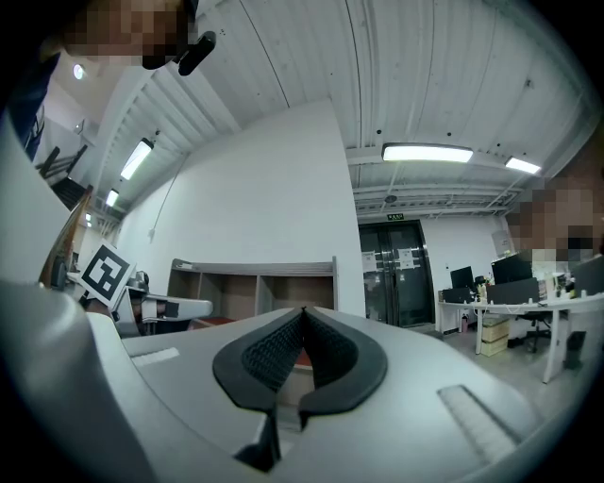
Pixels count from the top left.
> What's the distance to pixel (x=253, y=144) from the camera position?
39.6 inches
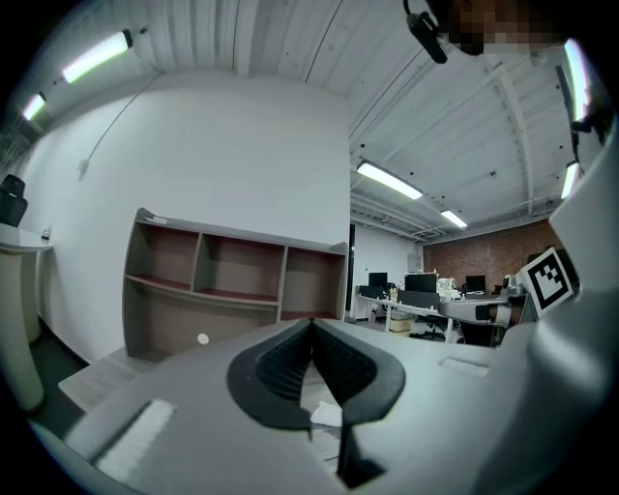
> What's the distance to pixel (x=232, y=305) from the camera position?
20.0 inches
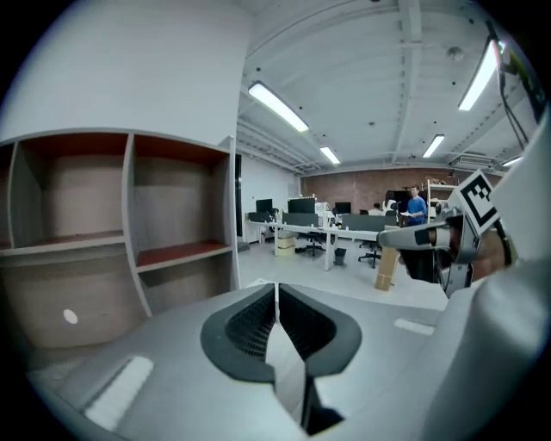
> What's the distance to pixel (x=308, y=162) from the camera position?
169.5 inches
